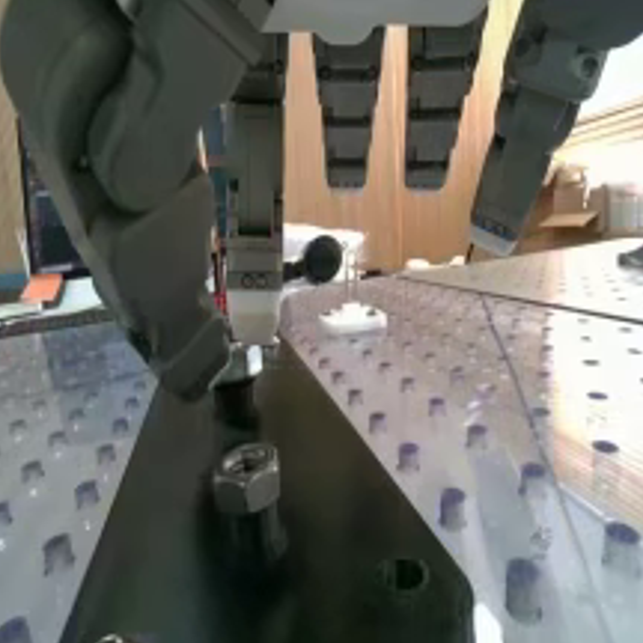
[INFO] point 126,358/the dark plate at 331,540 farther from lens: Point 126,358.
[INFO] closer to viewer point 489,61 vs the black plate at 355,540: The black plate at 355,540.
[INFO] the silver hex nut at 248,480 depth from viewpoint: 8 centimetres.
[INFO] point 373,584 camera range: 7 centimetres.
